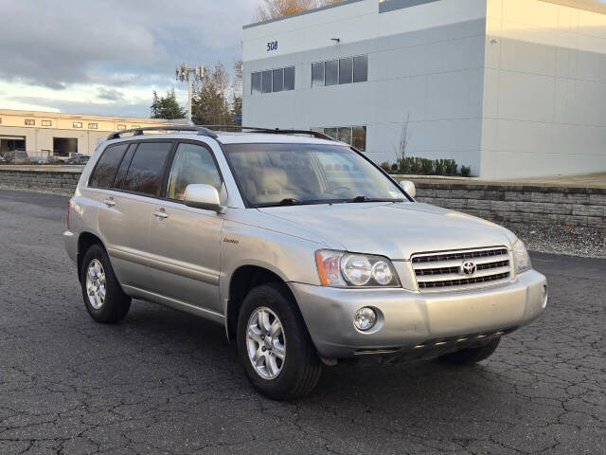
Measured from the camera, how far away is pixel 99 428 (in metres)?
4.04

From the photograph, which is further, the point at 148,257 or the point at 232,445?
the point at 148,257

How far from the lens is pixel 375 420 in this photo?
4191mm

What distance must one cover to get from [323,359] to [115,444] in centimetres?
129

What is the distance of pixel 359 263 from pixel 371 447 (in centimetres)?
104

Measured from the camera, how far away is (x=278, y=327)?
4441 millimetres

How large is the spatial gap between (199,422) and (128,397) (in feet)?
2.25

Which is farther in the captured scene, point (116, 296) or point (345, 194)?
point (116, 296)

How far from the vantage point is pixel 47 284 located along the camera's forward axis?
8.62 metres

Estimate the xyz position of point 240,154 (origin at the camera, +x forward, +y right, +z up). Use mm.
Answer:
(5367, -489, 570)

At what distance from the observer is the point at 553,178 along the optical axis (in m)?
32.0

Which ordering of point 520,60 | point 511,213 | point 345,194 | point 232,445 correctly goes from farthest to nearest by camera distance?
point 520,60, point 511,213, point 345,194, point 232,445

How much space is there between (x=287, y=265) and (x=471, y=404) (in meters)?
1.51

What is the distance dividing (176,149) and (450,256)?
2.70m

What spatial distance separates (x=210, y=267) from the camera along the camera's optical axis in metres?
5.03

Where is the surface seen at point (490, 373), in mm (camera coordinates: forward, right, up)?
(5164, 1397, -1093)

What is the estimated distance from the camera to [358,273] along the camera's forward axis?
409cm

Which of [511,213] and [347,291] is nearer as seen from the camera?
[347,291]

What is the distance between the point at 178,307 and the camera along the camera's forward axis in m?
5.54

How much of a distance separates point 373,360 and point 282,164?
6.24 ft

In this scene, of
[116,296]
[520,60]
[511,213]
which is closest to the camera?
[116,296]

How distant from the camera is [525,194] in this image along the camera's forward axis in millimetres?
13625

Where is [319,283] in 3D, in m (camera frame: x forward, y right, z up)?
(4.11, 0.10, -0.34)
